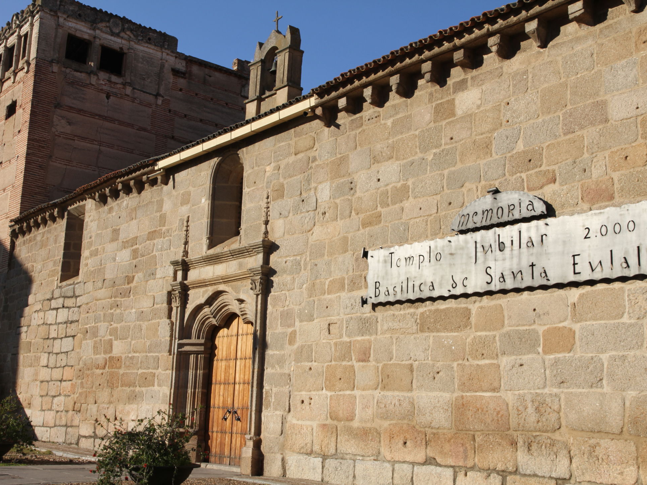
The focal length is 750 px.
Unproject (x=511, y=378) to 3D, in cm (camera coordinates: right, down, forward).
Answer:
(173, 126, 688)

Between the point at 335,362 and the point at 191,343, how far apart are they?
323 cm

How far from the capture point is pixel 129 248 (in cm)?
1290

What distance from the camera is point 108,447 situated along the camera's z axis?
699cm

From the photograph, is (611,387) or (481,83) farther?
(481,83)

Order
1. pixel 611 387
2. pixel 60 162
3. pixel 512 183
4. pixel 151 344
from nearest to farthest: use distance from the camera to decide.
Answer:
1. pixel 611 387
2. pixel 512 183
3. pixel 151 344
4. pixel 60 162

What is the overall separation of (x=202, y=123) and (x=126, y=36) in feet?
9.63

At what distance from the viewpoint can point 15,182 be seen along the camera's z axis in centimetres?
1728

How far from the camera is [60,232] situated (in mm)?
15207

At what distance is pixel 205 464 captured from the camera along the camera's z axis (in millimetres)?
10530

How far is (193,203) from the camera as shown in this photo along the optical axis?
11678 mm

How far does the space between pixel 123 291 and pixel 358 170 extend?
5.64 metres

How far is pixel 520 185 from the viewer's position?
720 centimetres

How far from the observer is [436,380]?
7.54 m

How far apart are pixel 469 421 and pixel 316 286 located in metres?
2.77

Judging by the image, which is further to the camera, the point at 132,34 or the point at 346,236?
the point at 132,34

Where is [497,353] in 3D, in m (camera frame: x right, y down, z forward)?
(1.65, 1.05, 7.05)

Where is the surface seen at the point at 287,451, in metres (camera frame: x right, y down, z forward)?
(-0.44, 2.53, 9.04)

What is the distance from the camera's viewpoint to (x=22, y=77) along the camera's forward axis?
719 inches

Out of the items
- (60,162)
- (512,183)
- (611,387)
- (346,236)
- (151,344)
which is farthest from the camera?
(60,162)

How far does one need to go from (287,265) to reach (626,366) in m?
4.72

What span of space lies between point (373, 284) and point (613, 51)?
3.43 m

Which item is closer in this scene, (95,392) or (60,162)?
(95,392)
